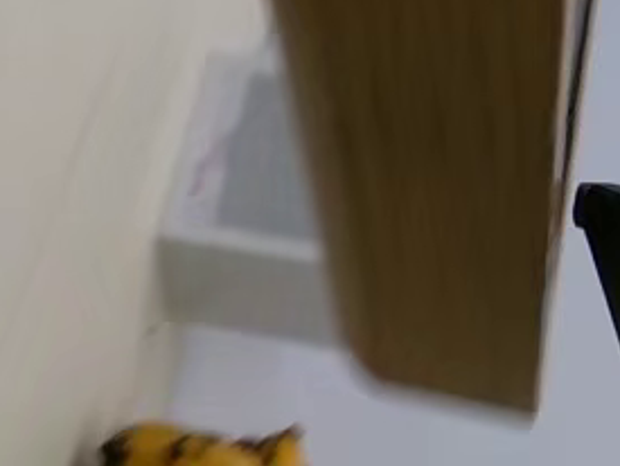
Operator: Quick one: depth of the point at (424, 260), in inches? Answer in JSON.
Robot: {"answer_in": 4.8}
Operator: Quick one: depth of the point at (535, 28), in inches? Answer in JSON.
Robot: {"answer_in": 3.5}
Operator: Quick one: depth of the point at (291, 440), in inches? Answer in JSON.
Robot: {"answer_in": 17.0}
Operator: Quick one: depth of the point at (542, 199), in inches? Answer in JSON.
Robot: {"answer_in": 4.3}
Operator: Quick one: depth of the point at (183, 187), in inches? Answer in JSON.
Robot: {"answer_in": 18.7}
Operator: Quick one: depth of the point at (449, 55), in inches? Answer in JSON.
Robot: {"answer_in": 3.7}
